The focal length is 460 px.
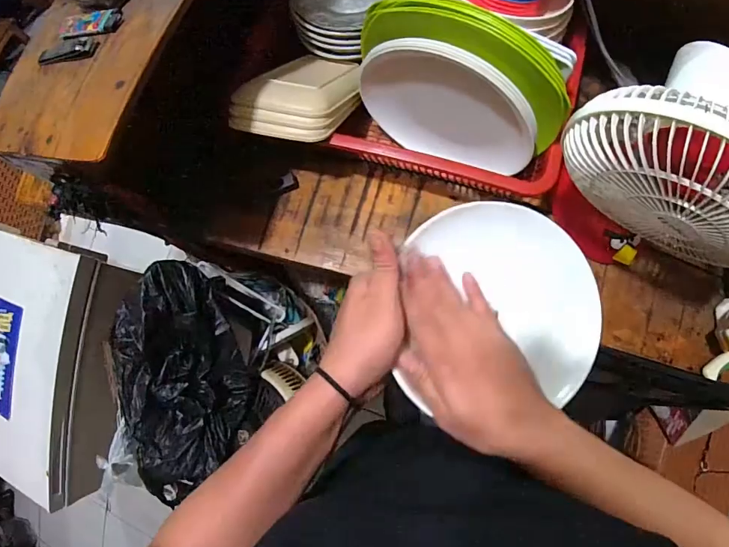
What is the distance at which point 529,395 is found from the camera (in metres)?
0.337

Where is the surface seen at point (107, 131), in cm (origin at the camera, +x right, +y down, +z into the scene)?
(-18.8, -10.7, 28.4)

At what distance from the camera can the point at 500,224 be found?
16.14 inches

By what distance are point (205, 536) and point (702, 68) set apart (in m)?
0.573

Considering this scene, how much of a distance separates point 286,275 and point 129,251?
3.958 ft

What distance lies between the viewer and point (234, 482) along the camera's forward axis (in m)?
0.331

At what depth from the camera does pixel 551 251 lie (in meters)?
0.397

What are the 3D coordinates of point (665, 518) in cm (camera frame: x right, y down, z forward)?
(22.1, 18.0, 25.3)

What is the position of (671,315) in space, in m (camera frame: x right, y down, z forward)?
(0.403, 0.045, 0.512)

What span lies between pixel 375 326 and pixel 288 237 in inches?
10.71

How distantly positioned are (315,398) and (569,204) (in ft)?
1.256

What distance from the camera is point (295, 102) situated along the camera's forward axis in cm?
45.0

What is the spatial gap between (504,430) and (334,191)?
0.371 m

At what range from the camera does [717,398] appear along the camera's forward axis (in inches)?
19.04

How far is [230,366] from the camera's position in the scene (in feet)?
2.253

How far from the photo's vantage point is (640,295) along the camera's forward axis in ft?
1.709

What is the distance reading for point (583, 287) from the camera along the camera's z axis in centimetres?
38.7
